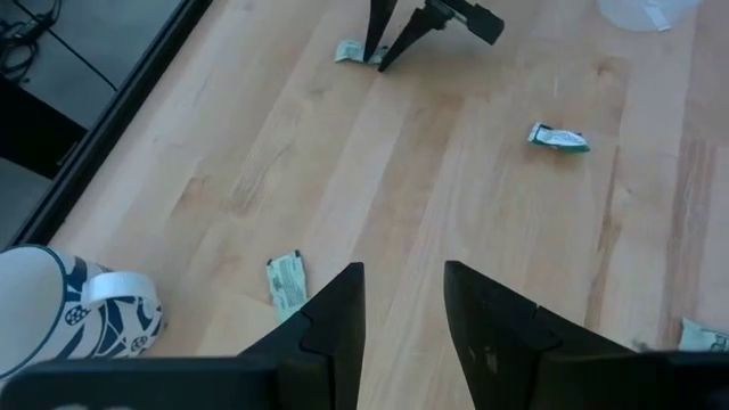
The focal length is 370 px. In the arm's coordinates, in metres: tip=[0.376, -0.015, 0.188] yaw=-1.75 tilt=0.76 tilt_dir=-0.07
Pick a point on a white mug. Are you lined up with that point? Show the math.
White mug: pixel (68, 313)
Where the gripper would land, going straight down: (406, 331)
Gap right in the image: about -0.209 m
Gap up in the image: about 0.004 m
Image right, in the arm's axes = (cos(yaw), sin(yaw)) = (cos(-1.75), sin(-1.75)) = (-0.178, -0.984)
Image up, in the arm's axes = (-sin(yaw), cos(yaw)) = (0.984, -0.178)
Move = gap right * image right + gap up * image up = -0.209 * (-0.178, -0.984) + 0.004 * (0.984, -0.178) = (0.041, 0.205) m
New position = tip + move = (0.376, -0.015) + (0.041, 0.205) = (0.417, 0.190) m
Length of the move = sqrt(0.041^2 + 0.205^2) = 0.209 m
Lined up (within 0.02 m)? 0.209 >= 0.02, so no
